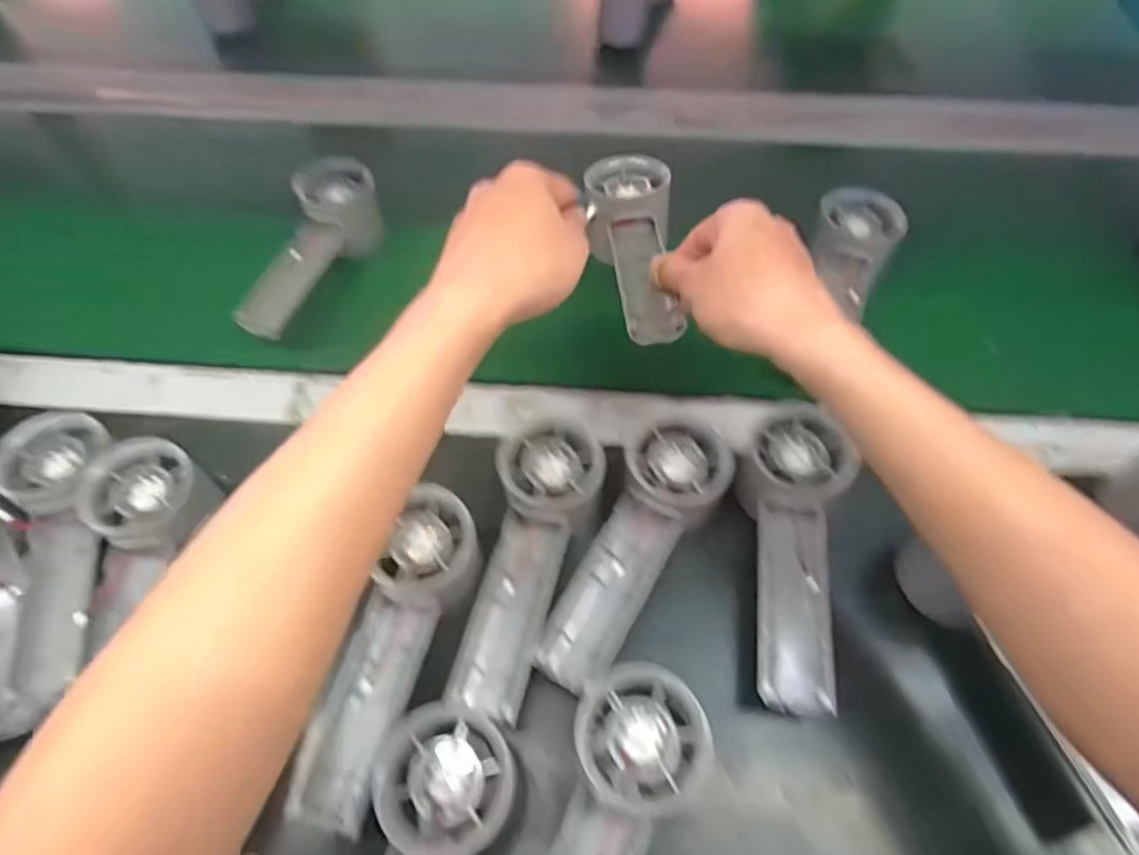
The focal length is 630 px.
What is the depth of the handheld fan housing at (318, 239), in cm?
48.1
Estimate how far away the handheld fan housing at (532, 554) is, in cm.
33.4
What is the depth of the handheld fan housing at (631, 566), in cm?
33.5
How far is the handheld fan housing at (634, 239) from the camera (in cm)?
39.5
